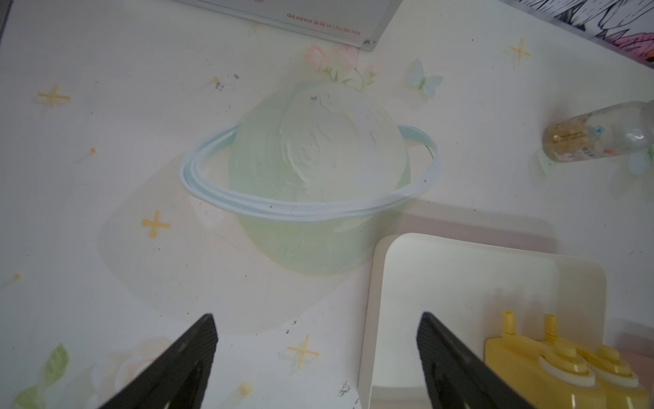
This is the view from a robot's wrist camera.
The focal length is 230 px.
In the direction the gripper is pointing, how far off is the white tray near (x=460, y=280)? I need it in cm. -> roughly 13.5 cm
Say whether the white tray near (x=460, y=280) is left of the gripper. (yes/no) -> no
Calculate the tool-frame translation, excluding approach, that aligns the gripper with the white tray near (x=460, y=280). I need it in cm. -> right: 16.3 cm and down: 11.2 cm
